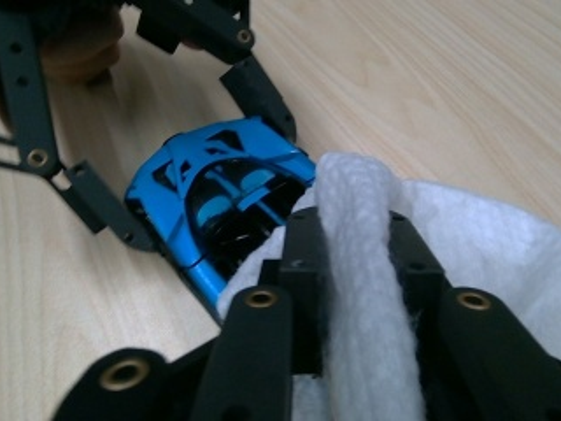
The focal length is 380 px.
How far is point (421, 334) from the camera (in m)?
0.07
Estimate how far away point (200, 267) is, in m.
0.13
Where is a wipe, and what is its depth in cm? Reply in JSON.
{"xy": [363, 290], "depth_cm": 7.8}
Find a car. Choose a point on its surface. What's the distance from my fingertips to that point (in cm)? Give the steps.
Where the fingertips would meet: at (336, 232), depth ≈ 11.2 cm
Car: at (214, 192), depth ≈ 14.3 cm
Ahead = object depth - fingertip depth = 14.3 - 11.2 = 3.1 cm
Right of the fingertips ≈ -4.3 cm
Down from the fingertips ≈ -1.3 cm
Total distance = sqrt(ahead^2 + right^2 + down^2) = sqrt(3.1^2 + (-4.3)^2 + (-1.3)^2) = 5.5 cm
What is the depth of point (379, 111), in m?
0.20
